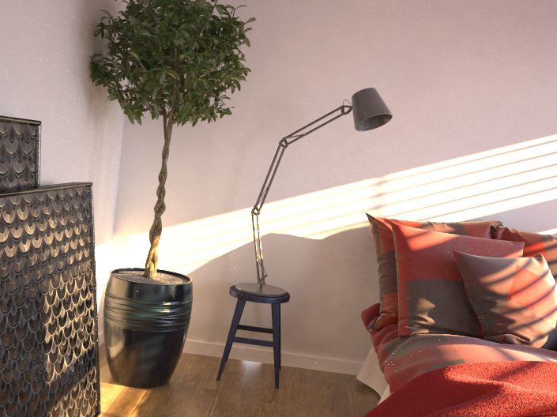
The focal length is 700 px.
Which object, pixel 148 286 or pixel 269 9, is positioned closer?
pixel 148 286

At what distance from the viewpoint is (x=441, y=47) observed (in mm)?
3962

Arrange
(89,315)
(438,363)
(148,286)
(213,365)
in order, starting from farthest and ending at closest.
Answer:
(213,365)
(148,286)
(89,315)
(438,363)

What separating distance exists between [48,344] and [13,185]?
0.58 meters

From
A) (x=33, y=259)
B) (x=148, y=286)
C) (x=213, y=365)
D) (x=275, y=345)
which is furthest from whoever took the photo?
(x=213, y=365)

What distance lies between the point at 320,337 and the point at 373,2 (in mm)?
1935

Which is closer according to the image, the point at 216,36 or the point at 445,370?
the point at 445,370

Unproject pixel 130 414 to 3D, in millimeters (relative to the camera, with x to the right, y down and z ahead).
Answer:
(-664, 925, 3112)

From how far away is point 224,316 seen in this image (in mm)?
4123

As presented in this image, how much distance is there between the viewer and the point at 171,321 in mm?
3407

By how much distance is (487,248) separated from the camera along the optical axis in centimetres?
355

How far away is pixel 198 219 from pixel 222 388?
1.02 m

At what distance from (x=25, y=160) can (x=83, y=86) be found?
0.89 metres

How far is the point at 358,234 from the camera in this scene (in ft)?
13.3

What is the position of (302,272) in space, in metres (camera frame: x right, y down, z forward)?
(0.14, 0.37, 4.09)

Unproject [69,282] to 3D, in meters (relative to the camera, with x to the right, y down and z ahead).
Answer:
(-0.81, 0.29, 2.73)

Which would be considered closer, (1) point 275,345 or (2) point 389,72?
(1) point 275,345

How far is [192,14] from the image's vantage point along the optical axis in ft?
10.2

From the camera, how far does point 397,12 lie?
3959 mm

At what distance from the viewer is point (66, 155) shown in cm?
317

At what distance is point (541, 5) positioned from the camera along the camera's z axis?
3.92m

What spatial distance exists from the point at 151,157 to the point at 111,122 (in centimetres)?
36

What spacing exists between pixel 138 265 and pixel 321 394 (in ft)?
4.31
